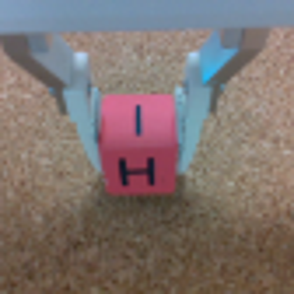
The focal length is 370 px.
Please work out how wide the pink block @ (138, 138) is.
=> 0.035 m.
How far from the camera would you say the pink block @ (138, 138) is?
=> 0.166 m.
